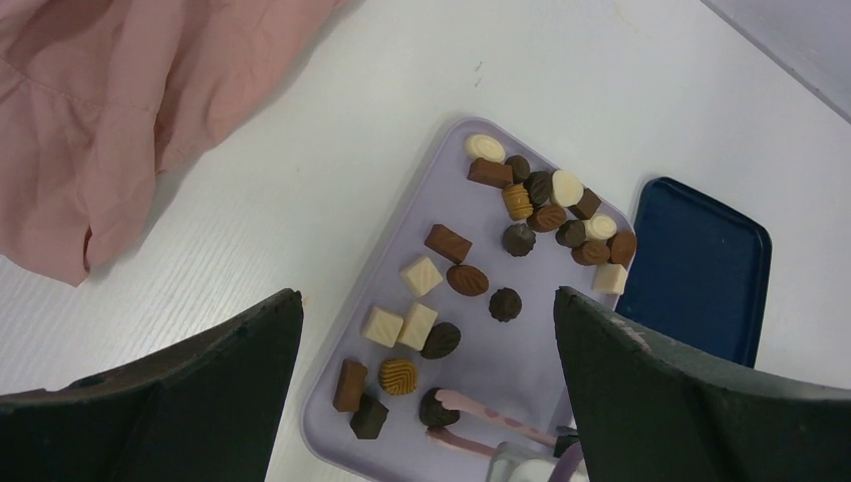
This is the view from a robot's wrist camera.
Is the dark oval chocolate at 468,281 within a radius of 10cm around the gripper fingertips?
no
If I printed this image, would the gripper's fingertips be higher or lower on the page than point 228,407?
higher
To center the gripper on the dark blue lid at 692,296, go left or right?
right
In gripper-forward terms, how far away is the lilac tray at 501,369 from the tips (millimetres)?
74
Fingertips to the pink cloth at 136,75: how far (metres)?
0.234
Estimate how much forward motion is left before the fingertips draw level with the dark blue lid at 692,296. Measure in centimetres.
16.3
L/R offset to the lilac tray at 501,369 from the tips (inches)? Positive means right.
2.4
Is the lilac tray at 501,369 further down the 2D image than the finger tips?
yes
